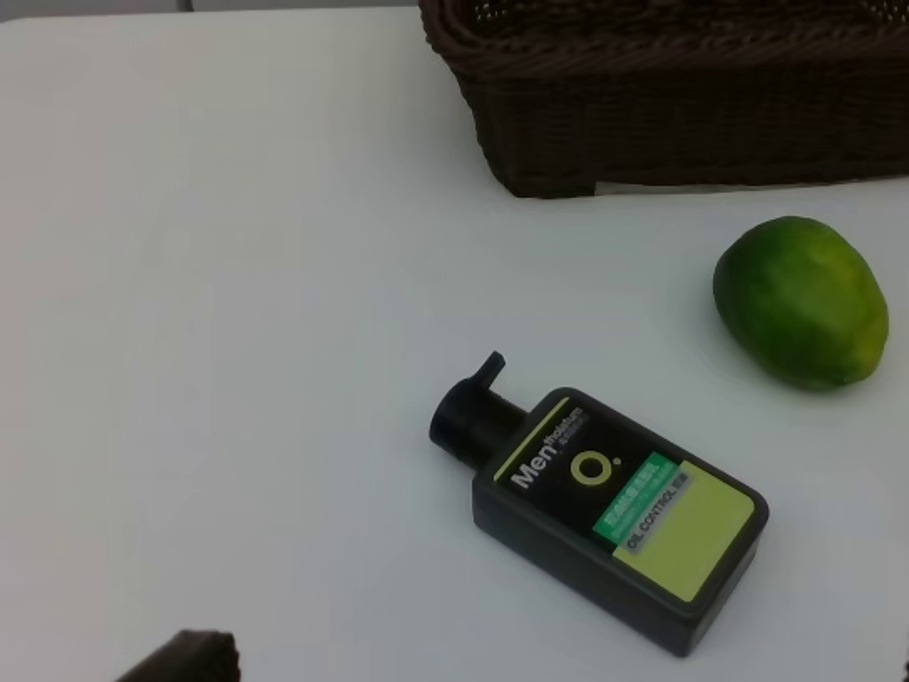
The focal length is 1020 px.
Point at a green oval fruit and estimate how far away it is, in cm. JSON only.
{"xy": [797, 294], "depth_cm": 44.4}
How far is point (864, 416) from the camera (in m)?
0.472
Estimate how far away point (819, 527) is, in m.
0.437
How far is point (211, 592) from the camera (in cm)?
41.4
